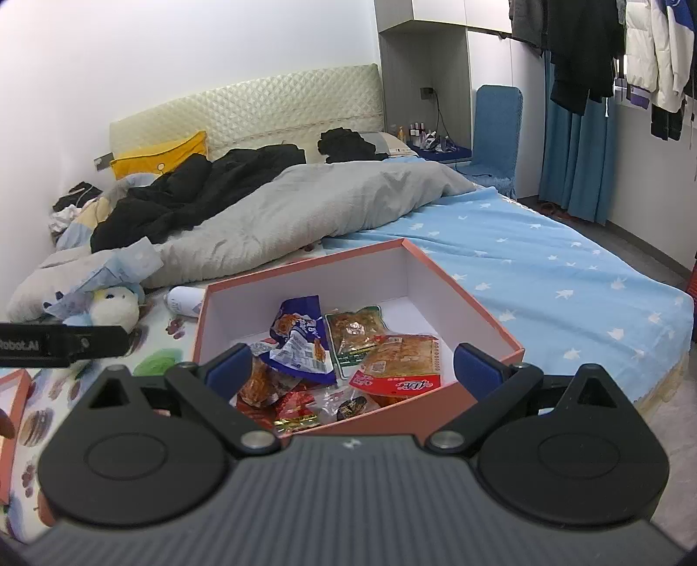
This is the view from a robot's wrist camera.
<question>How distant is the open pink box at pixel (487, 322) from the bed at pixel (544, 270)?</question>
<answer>35.6 cm</answer>
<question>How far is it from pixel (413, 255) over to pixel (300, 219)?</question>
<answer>33.2 cm</answer>
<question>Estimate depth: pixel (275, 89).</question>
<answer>172.6 cm</answer>
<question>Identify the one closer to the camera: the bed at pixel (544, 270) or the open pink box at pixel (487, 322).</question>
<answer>the open pink box</answer>
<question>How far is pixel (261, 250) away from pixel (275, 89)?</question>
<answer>149.7 cm</answer>
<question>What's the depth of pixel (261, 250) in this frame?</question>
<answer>70.7 cm</answer>
